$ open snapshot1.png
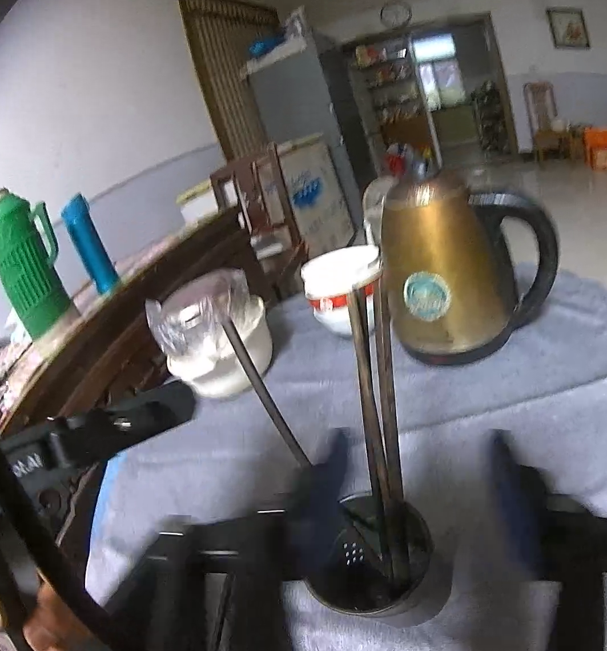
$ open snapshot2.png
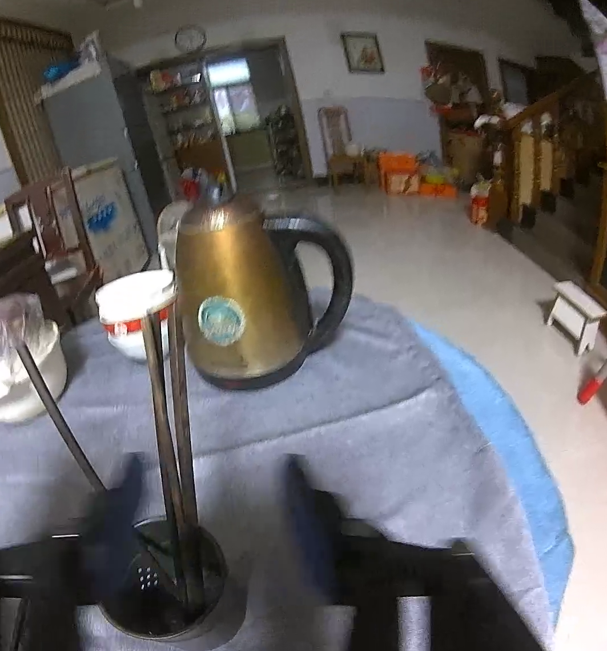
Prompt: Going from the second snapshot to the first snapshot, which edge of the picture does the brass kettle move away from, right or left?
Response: Left

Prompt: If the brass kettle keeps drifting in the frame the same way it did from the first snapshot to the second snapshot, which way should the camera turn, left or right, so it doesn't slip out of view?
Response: Left

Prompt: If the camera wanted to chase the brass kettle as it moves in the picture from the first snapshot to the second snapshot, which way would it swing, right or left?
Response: Left

